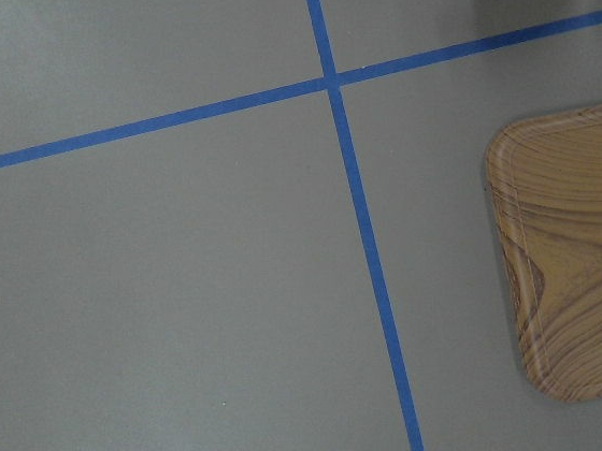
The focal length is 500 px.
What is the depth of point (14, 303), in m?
0.40
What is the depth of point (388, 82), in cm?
39.1
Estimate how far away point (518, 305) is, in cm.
38.0
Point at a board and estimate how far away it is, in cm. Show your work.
Position in the image: (584, 247)
Edge pixels: (575, 111), (575, 401)
Size in pixels = 401 - 111 = 290 px
True size: about 21.9 cm
Distance = focal length * true size / size in pixels = 500 * 21.9 / 290 = 37.8 cm
